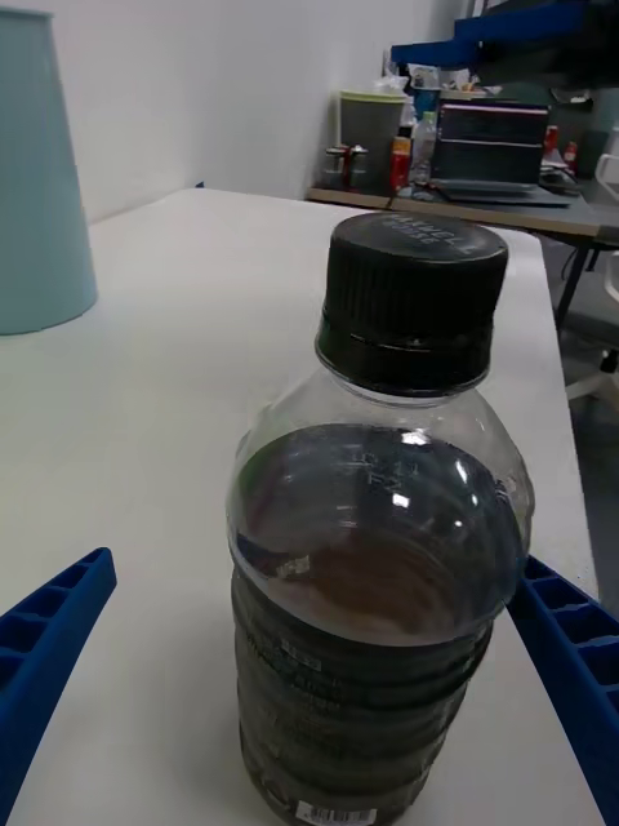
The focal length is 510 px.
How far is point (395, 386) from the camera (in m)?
0.085
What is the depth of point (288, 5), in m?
1.077
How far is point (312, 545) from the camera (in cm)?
9.3
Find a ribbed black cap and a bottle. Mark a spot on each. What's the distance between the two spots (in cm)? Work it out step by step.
Ribbed black cap: pixel (393, 302), depth ≈ 7.6 cm
Bottle: pixel (373, 537), depth ≈ 9.1 cm
Offset across the image ≈ 3.9 cm
Depth offset = 9.1 - 7.6 = 1.5 cm
Distance = √(offset across the image² + depth offset²) = √(3.9² + 1.5²) = 4.2 cm
